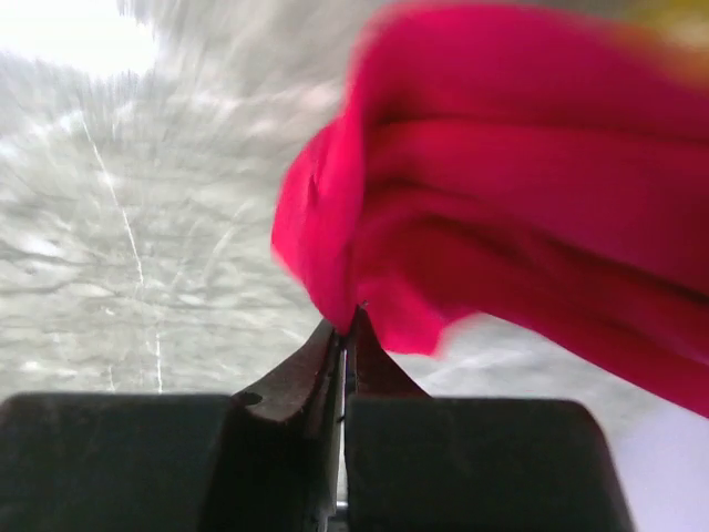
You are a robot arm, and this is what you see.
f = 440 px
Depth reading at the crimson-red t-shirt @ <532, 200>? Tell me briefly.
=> Approximately 15.0 centimetres.
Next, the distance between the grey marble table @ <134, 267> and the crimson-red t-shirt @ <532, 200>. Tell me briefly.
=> Approximately 15.2 centimetres.
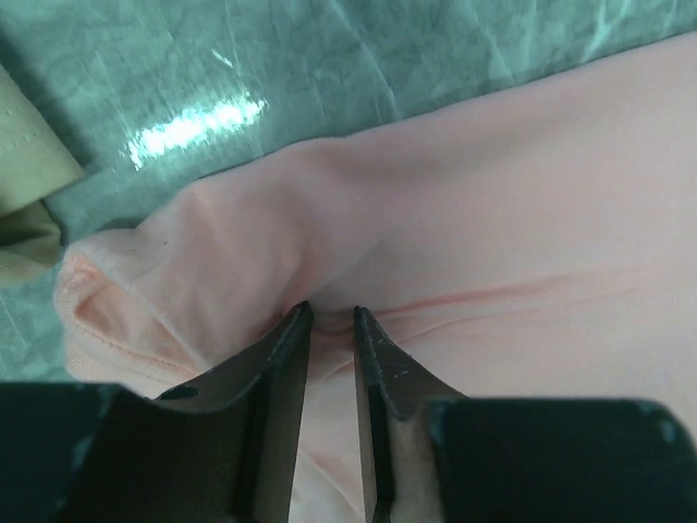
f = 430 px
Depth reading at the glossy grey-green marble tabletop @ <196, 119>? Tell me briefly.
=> Approximately 12.7 centimetres.
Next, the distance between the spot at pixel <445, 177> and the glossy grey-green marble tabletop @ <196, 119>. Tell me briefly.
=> Approximately 8.0 centimetres.
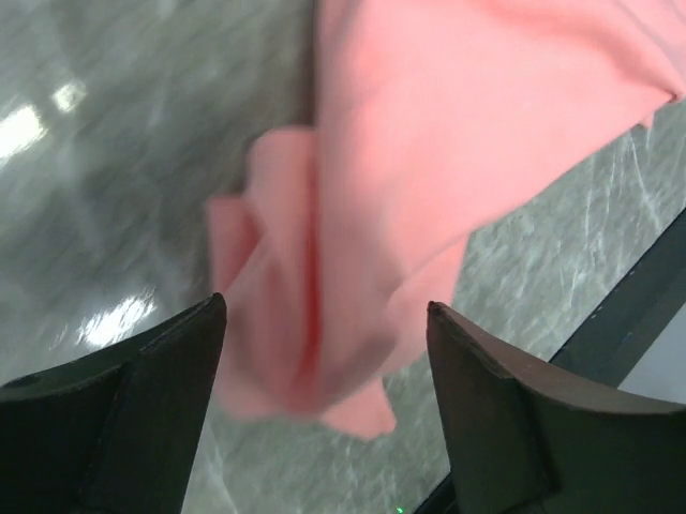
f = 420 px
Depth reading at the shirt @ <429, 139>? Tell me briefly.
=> Approximately 17.1 centimetres.
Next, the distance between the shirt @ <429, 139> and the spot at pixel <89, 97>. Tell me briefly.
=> Approximately 13.5 centimetres.
